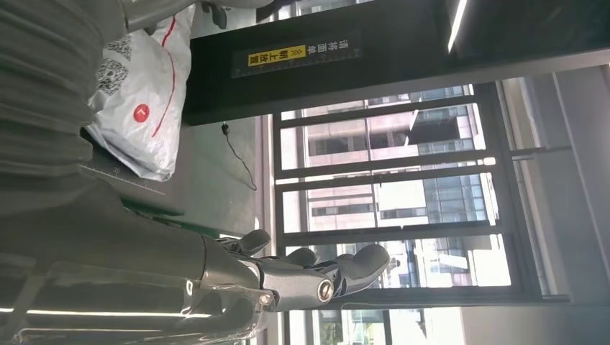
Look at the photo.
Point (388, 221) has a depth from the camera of 2.796 metres.
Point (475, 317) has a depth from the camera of 2.411 metres.
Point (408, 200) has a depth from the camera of 2.777 metres.
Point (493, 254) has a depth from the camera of 2.463 metres.
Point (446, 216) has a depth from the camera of 2.643 metres.
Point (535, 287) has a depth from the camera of 2.321 metres.
